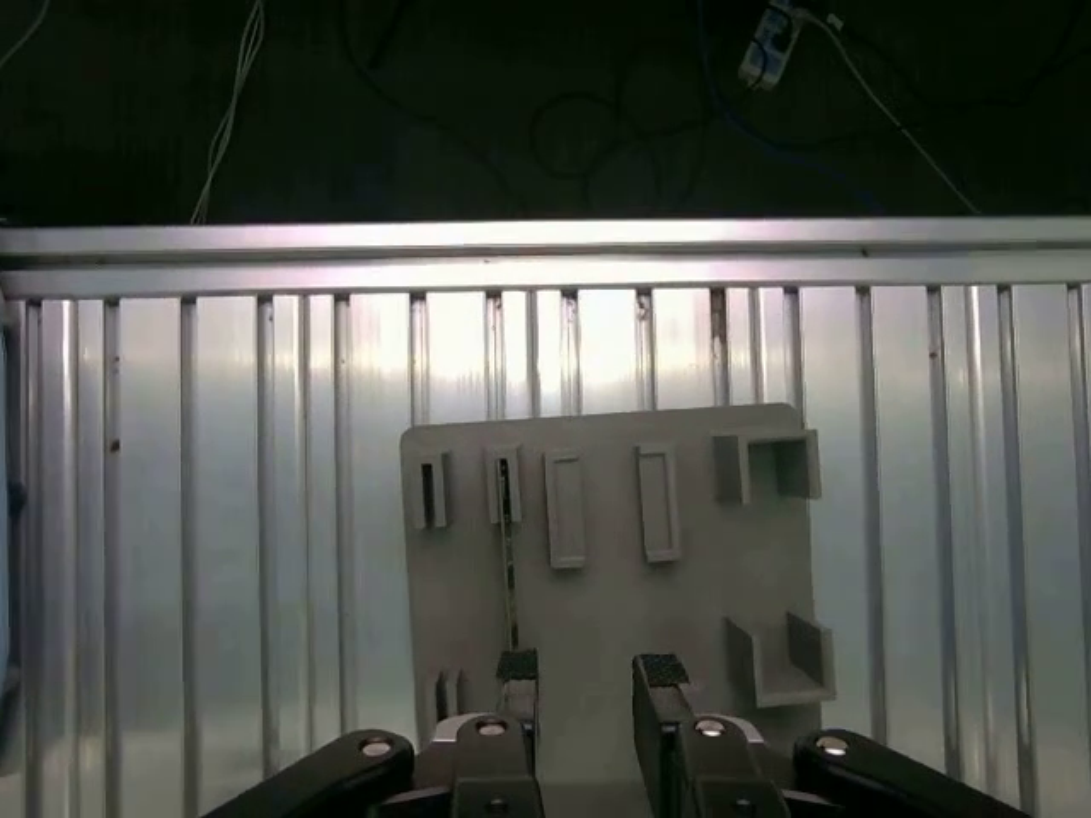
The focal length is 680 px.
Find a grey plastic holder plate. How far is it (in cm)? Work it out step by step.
Pixel: (660, 529)
Opposite edges: (414, 628), (812, 602)
Size in pixels = √((812 - 414)² + (628 - 602)²) = 399 px
True size ≈ 20.5 cm
Depth = focal length × true size / size in pixels = 680 × 20.5 / 399 = 34.9 cm
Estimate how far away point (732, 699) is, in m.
0.345
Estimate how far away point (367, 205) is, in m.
1.168
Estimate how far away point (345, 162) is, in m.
1.170
